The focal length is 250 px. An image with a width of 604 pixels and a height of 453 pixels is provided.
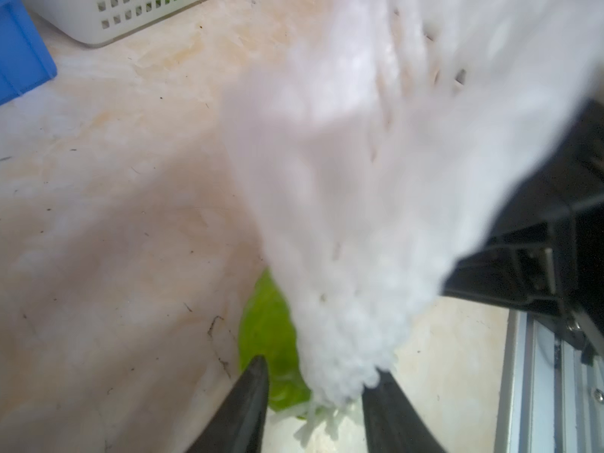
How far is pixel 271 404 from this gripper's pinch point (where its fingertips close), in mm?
35

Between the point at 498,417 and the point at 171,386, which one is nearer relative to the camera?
the point at 171,386

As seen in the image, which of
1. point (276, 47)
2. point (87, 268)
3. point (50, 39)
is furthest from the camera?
point (276, 47)

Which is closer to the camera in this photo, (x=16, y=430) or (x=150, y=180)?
(x=16, y=430)

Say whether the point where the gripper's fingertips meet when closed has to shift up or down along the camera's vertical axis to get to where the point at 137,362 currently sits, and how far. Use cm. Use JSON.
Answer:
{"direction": "down", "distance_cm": 1.9}

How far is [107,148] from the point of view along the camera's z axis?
0.18 meters

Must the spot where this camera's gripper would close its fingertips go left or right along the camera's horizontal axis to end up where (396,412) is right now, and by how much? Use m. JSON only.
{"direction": "right", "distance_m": 0.020}

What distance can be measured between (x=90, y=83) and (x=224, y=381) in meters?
0.23

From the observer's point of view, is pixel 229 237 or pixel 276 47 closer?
pixel 229 237

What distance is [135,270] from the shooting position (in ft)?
0.52

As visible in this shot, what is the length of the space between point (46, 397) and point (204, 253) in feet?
0.31

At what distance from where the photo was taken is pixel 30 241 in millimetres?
151

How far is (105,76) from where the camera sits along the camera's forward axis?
20.9 centimetres

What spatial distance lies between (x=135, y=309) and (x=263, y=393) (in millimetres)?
103

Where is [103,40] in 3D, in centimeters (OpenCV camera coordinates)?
(-16.0, -14.1, 21.2)

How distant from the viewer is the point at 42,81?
0.624ft

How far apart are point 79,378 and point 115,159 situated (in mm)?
127

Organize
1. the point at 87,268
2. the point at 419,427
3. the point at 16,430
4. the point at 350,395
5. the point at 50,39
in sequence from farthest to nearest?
the point at 50,39 > the point at 87,268 > the point at 16,430 > the point at 350,395 > the point at 419,427

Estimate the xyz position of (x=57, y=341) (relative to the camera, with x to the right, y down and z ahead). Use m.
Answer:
(-0.125, 0.055, 0.137)

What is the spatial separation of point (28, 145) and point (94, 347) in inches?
5.20

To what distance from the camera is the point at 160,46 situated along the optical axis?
23.7 centimetres

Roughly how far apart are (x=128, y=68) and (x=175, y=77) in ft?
0.12

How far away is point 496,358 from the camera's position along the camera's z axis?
19.9 centimetres

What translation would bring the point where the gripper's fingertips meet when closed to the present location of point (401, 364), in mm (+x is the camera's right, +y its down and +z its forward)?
(65, 42, 81)

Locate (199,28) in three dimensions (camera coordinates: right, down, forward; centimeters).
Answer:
(-10.4, -18.9, 26.2)

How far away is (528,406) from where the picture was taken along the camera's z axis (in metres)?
0.19

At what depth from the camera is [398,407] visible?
0.221 feet
